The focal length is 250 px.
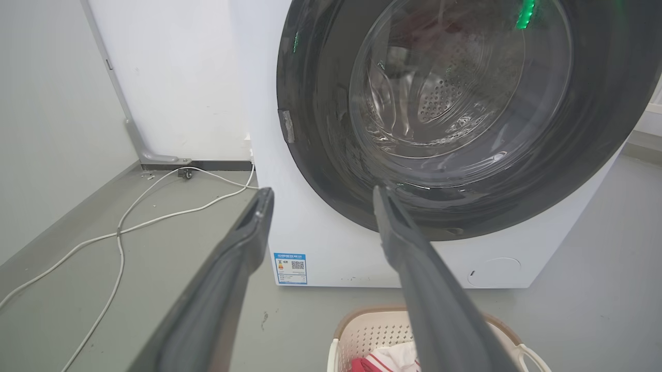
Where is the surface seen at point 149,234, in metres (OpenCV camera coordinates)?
(-0.581, 0.183, 0.806)

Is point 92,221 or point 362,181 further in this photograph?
point 92,221

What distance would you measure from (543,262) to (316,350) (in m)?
0.525

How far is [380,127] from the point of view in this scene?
16.31 inches

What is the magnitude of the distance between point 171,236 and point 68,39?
0.690 meters

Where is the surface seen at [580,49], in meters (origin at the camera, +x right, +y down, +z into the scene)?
(0.318, -0.163, 0.300)

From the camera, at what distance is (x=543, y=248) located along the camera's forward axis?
1.689 ft

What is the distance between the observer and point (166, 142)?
107.1 centimetres

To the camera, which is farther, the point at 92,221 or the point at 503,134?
the point at 92,221

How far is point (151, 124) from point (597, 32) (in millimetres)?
1290

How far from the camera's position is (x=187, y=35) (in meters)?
0.831

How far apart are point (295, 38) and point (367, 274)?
0.488 m

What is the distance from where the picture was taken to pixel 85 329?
1.792 ft

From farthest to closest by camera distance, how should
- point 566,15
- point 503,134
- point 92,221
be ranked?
point 92,221, point 503,134, point 566,15

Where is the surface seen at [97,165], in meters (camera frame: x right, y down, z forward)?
(-0.828, -0.047, 0.878)

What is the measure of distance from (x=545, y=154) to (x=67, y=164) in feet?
4.043

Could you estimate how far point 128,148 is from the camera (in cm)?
100.7

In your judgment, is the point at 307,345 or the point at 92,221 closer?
the point at 307,345

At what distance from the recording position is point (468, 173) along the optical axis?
425 millimetres

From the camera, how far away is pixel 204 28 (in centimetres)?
81.9

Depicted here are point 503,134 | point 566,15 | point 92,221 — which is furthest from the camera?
point 92,221

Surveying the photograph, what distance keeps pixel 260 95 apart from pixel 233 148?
0.796m

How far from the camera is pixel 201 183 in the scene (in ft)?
3.476
